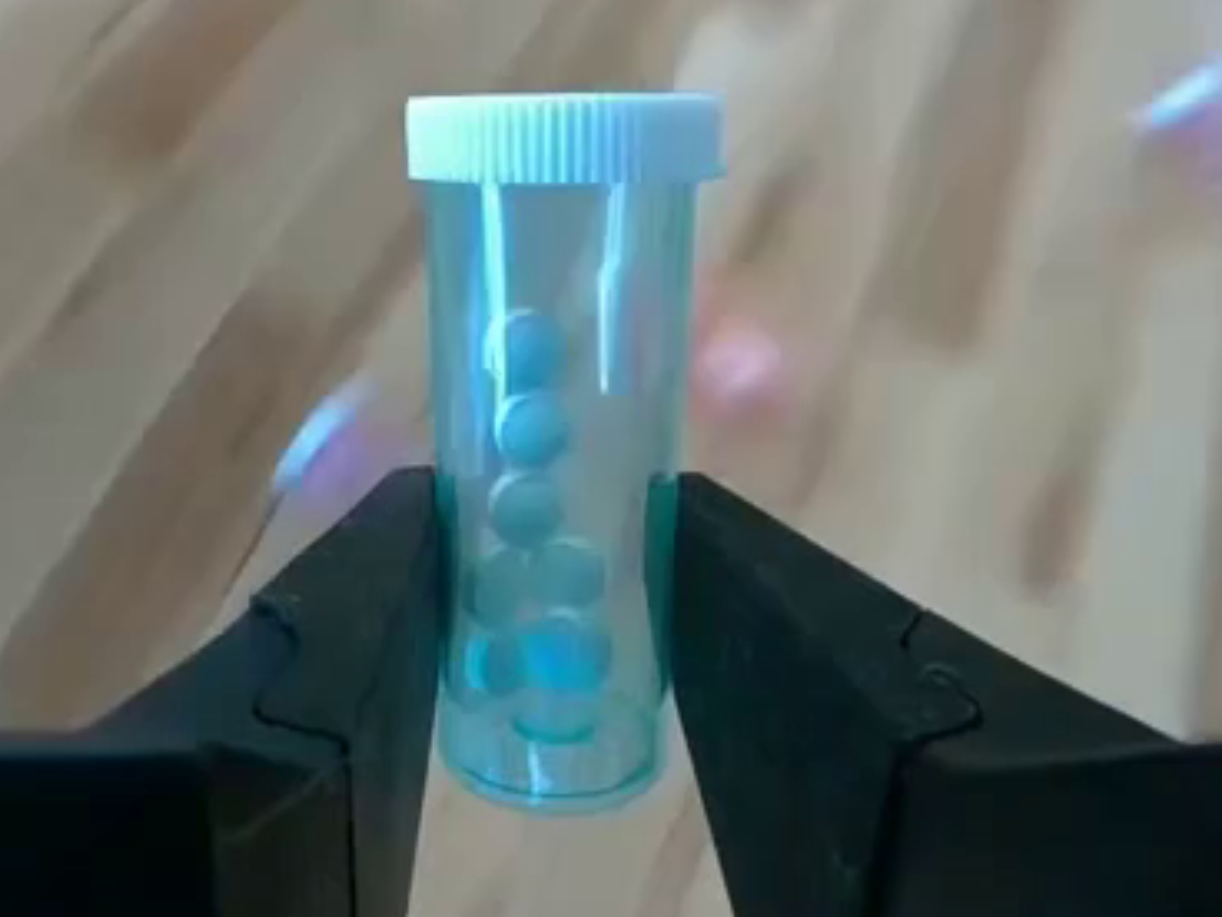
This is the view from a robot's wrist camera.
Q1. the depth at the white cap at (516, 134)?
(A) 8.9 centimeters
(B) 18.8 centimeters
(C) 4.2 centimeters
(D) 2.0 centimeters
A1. A

